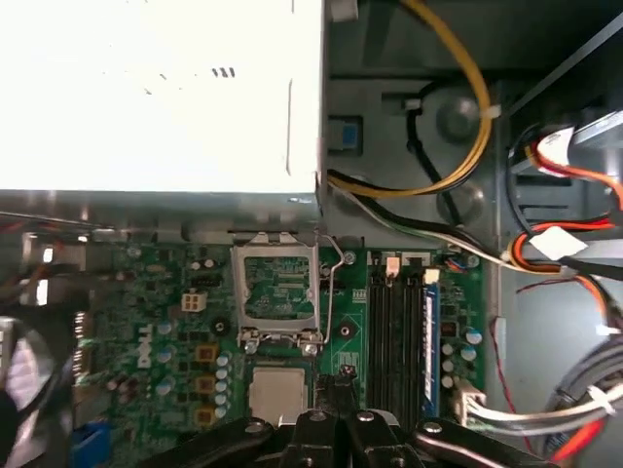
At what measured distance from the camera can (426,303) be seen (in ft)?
0.69

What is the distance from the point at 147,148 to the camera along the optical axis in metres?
0.09

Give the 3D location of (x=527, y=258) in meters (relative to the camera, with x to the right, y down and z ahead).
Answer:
(0.115, 0.010, 0.203)

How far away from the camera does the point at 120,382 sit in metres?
0.23

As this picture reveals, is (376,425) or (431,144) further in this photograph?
(431,144)

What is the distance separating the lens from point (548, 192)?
22.9cm

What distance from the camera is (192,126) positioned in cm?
9.4

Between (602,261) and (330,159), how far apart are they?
151mm

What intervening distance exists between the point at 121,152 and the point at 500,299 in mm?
219

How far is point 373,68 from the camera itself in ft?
0.76

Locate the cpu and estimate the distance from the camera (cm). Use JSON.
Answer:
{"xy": [274, 393], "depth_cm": 22.3}

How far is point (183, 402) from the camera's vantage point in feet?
0.75

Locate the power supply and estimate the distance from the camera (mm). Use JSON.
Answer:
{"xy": [157, 97], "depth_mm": 94}

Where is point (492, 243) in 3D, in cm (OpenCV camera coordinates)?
(11.1, 0.2, 23.4)

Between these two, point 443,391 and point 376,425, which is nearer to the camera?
point 376,425

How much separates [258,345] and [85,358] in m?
0.11

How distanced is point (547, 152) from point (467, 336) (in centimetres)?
10.5

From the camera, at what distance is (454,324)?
21.7 cm

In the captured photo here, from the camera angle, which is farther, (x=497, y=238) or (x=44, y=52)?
(x=497, y=238)
